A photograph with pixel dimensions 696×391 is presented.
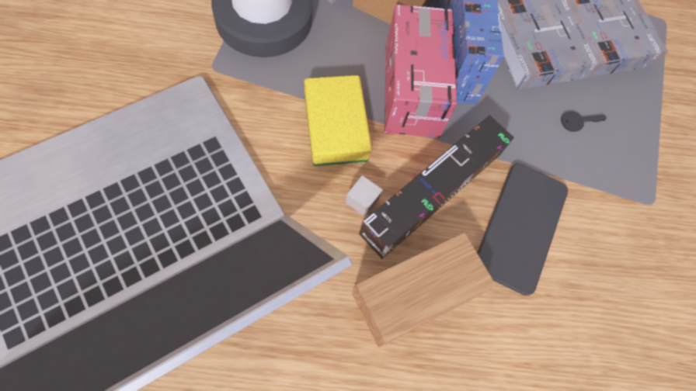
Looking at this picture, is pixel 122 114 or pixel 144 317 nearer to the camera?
pixel 144 317

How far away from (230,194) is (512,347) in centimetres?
33.6

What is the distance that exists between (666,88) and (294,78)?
48.4 centimetres

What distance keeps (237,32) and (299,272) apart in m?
0.35

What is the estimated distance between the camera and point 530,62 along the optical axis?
62.0cm

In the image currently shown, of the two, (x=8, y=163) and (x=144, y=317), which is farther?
(x=8, y=163)

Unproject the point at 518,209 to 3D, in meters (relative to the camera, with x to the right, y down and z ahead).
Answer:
(0.192, 0.016, 0.567)

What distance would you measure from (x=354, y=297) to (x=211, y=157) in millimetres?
218

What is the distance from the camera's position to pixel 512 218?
1.846 feet

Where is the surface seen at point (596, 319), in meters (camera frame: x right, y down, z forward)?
(0.265, 0.132, 0.535)

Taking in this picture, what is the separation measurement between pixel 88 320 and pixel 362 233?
11.02 inches

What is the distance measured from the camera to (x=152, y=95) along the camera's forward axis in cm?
58.2

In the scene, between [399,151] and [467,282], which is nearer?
[467,282]

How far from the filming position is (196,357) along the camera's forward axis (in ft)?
1.60

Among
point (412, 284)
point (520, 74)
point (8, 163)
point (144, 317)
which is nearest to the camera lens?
point (144, 317)

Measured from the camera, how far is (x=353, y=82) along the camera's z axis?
586 millimetres

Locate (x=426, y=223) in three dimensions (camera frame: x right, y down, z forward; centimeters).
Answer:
(8.7, 3.2, 56.1)

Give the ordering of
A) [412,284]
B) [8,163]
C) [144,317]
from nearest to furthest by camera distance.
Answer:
[144,317] → [412,284] → [8,163]

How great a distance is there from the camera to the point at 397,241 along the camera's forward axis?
51.2 centimetres

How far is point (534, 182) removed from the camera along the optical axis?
0.58 m

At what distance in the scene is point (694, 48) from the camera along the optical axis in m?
0.69

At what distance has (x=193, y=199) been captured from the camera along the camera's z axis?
0.54 meters

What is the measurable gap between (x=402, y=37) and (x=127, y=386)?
43.4 cm
